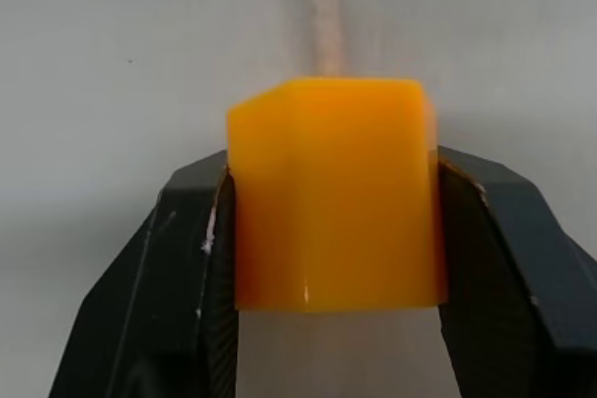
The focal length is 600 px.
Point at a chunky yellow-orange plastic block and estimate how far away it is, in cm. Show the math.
Position in the image: (329, 152)
Edges: (329, 79), (340, 309)
Span in the image = sqrt((340 - 329)^2 + (309 - 79)^2) = 230 px
Real span: about 2.9 cm
Distance from the camera = focal length * real span / span in the image = 600 * 2.9 / 230 = 7.6 cm
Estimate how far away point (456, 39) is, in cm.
10.9
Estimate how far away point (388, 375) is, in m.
0.095
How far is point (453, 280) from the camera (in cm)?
7.9
